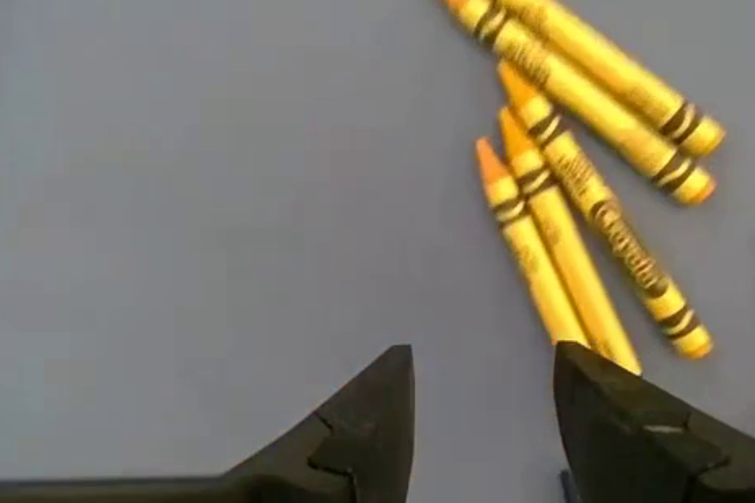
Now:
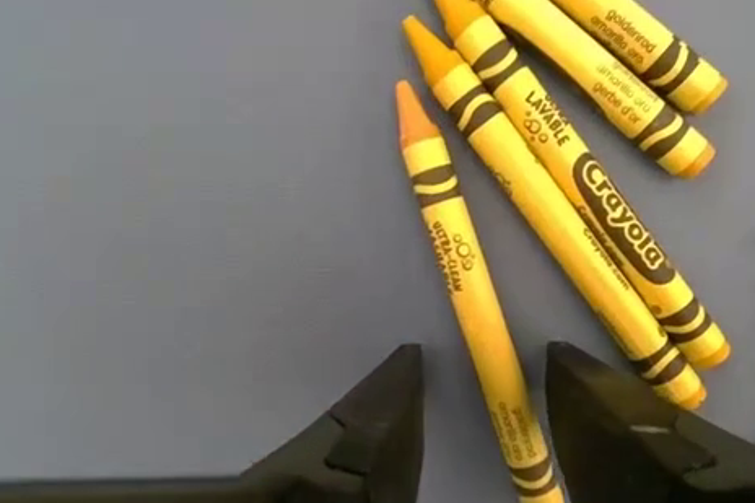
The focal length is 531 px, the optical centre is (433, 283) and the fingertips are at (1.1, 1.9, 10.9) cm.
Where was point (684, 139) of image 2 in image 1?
[690, 177]
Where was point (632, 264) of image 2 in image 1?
[632, 284]
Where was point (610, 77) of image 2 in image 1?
[635, 134]
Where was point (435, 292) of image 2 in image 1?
[514, 290]
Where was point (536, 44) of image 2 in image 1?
[579, 111]
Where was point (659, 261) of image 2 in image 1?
[651, 282]
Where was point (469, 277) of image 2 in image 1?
[537, 277]
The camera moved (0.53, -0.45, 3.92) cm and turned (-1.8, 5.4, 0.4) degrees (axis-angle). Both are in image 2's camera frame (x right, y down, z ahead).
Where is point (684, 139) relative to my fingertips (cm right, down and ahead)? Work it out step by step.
In image 1: (690, 177)
Lens distortion: small
Corrected for the turn = (690, 177) rotated by (1.8, -5.4, -0.4) degrees = (631, 163)
Disparity in x = 631 - 684 = -53 px
Pixels from centre = 631 - 433 = 198 px
Depth = (focal length × move right - pixels from centre × move ahead) / disparity = (531 × 0.53 - 198 × 3.92) / (-53) = (281.43 - 776.16) / (-53) = -494.73 / (-53) = 9.3 cm
Right of the camera = (x - centre x) × depth / focal length = (684 - 433) × 9.3 / 531 = 4.4 cm
Down from the camera = (y - centre y) × depth / focal length = (139 - 283) × 9.3 / 531 = -2.5 cm
Offset = (right, down, depth) - fingertips = (4.4, -2.5, 9.3) - (1.1, 1.9, 10.9) = (3.3, -4.4, -1.6) cm
Between the fingers? no
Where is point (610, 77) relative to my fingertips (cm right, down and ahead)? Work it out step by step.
In image 1: (635, 134)
Lens distortion: small
Corrected for the turn = (635, 134) rotated by (1.8, -5.4, -0.4) degrees = (580, 119)
Disparity in y = 119 - 77 = 42 px
Pixels from centre = 119 - 283 = -164 px
Depth = (focal length × move down - pixels from centre × move ahead) / disparity = (531 × (-0.45) - (-164) × 3.92) / 42 = (-238.95 - (-642.88)) / 42 = 403.93 / 42 = 9.6 cm
Right of the camera = (x - centre x) × depth / focal length = (610 - 433) × 9.6 / 531 = 3.2 cm
Down from the camera = (y - centre y) × depth / focal length = (77 - 283) × 9.6 / 531 = -3.7 cm
Offset = (right, down, depth) - fingertips = (3.2, -3.7, 9.6) - (1.1, 1.9, 10.9) = (2.1, -5.6, -1.3) cm
Between the fingers? no
